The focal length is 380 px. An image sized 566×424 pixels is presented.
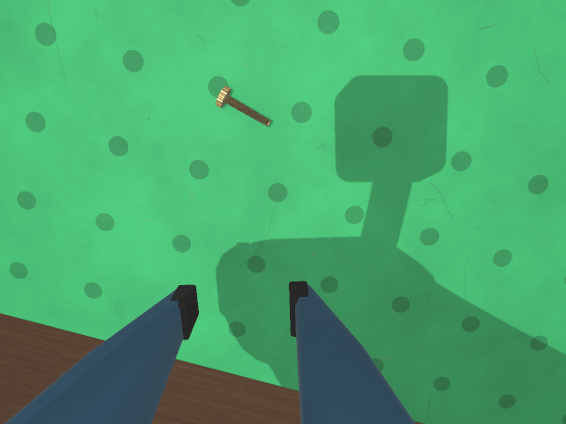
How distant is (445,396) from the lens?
0.879 ft

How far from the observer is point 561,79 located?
210mm

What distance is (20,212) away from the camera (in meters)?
0.24

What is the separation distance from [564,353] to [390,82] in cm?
21.9

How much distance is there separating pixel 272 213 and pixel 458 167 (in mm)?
115

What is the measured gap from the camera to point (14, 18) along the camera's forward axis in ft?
0.68

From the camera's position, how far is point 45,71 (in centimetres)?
21.5

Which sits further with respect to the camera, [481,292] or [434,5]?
[481,292]

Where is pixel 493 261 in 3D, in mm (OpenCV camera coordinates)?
(134, 32, 240)

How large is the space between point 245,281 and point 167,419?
1.31 metres

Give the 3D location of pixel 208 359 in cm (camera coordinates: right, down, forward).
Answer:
(-5.2, 10.3, 26.4)

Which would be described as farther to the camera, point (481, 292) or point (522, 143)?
point (481, 292)

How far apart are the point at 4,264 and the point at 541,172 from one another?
343mm

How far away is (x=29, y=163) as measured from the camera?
23.0 centimetres

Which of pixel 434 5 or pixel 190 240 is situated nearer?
pixel 434 5

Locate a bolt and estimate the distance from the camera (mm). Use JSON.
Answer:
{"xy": [239, 106], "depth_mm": 211}

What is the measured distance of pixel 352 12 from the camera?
204 mm

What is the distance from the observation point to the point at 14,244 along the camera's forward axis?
0.24 metres
